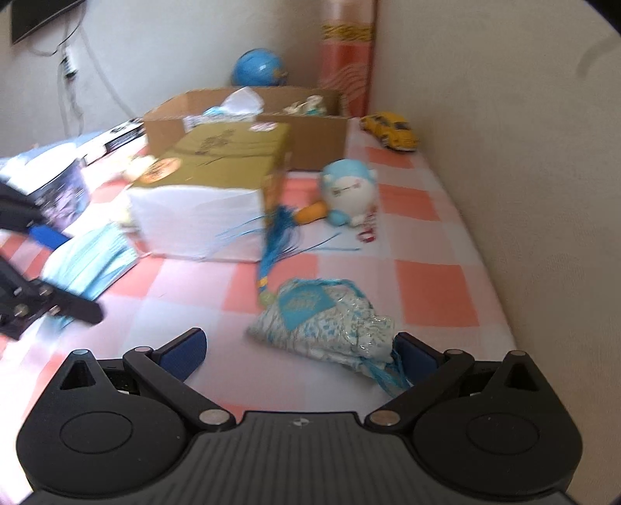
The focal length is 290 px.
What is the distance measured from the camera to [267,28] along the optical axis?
2.957 feet

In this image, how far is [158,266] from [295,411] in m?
0.14

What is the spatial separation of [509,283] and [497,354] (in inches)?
2.41

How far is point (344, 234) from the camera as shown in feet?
0.73

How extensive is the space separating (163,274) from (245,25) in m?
1.25

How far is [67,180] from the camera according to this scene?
0.714ft

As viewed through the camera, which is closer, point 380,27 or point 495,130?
point 495,130

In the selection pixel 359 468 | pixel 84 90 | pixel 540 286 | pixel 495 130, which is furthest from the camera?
pixel 84 90

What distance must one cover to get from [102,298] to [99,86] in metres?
1.57

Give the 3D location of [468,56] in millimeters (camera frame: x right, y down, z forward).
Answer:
(179, -224, 208)

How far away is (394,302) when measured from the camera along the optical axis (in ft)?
0.57

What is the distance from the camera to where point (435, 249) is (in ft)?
0.70

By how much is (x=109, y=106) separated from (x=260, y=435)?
1701mm

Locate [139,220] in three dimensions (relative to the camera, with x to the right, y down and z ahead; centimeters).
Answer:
(-11.3, -3.1, 17.8)

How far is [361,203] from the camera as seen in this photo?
0.697 feet

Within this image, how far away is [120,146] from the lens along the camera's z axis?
0.38m

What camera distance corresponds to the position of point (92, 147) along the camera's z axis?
0.35 meters

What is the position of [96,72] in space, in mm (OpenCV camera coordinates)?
(-1054, -1000, 950)

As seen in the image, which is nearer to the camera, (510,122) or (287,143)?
(510,122)

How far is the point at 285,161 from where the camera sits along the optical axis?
0.25 meters

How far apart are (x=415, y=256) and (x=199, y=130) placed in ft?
0.71

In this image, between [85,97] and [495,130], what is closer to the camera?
[495,130]

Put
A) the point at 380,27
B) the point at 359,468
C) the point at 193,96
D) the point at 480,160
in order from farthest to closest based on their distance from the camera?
the point at 380,27 → the point at 193,96 → the point at 480,160 → the point at 359,468
